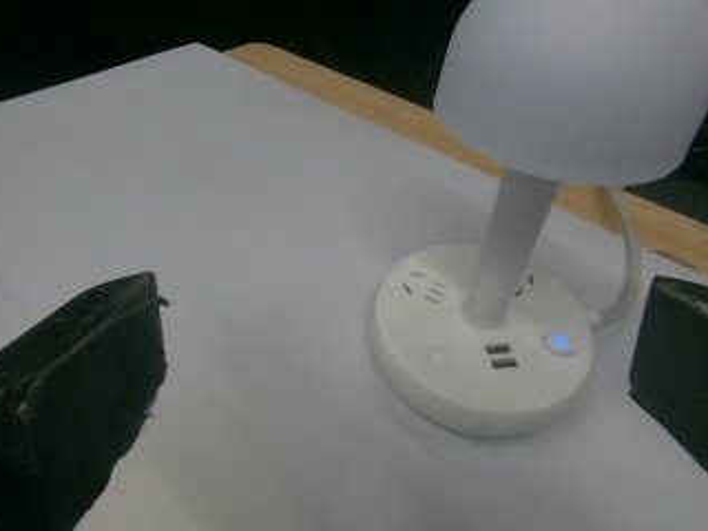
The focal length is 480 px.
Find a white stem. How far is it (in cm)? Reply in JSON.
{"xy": [525, 193], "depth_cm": 19.2}
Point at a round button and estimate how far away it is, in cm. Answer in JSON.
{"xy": [556, 339], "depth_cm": 24.3}
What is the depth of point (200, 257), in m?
0.32
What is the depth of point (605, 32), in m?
0.13
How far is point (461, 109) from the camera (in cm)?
15.8
